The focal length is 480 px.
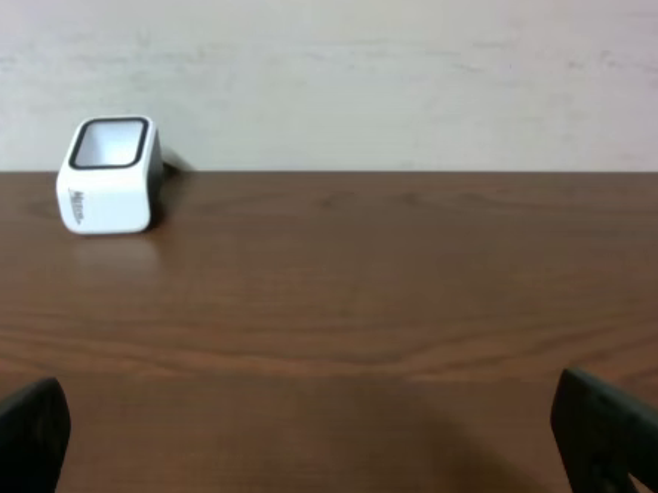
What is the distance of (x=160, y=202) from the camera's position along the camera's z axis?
53.3 centimetres

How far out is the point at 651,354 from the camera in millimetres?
337

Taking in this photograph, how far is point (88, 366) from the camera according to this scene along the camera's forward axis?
0.32m

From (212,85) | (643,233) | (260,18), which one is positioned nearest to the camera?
(643,233)

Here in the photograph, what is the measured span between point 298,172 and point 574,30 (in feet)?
1.13

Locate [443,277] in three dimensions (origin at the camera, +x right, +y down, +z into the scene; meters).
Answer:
(0.096, 0.026, 0.413)

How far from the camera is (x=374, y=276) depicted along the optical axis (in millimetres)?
414

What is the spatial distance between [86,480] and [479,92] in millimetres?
533

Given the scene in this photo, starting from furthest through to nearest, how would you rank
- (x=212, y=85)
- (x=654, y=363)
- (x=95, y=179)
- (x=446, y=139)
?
(x=446, y=139) > (x=212, y=85) > (x=95, y=179) > (x=654, y=363)

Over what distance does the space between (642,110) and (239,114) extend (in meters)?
0.47

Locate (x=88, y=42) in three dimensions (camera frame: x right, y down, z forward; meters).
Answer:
(-0.274, -0.232, 0.527)

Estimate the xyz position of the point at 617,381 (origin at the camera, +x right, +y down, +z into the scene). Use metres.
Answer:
(0.184, 0.086, 0.316)

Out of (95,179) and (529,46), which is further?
(529,46)

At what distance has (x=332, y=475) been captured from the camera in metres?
0.26

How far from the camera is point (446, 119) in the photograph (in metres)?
0.58

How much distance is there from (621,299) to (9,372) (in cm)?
45.6

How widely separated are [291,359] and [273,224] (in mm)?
191

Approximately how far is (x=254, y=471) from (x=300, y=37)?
44.6 cm

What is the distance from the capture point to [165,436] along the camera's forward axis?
27.4cm

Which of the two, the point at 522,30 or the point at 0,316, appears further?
the point at 522,30

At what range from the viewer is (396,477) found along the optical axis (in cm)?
25.7

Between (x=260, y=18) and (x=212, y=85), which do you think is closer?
(x=260, y=18)

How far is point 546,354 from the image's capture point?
1.104 feet
